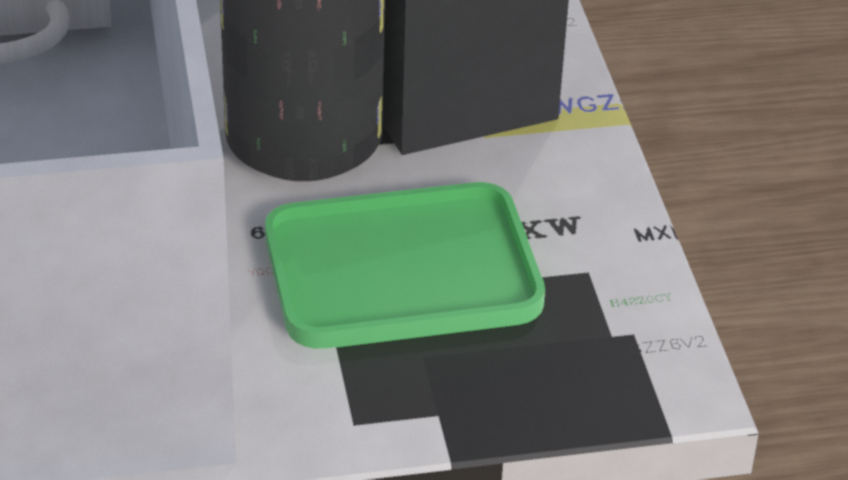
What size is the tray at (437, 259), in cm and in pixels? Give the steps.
Real size ≈ 12.3 cm
Edge pixels: (275, 279), (530, 248)
Size in pixels = sqrt((530 - 275)^2 + (279 - 248)^2) = 257 px
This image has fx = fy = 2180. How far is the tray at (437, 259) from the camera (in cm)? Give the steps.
Depth = focal length * real size / size in pixels = 2180 * 12.3 / 257 = 104.3 cm
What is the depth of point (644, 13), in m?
2.730
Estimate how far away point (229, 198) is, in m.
1.081
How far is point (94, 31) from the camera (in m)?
1.179
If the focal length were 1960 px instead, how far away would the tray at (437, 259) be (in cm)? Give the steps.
Depth = focal length * real size / size in pixels = 1960 * 12.3 / 257 = 93.8 cm
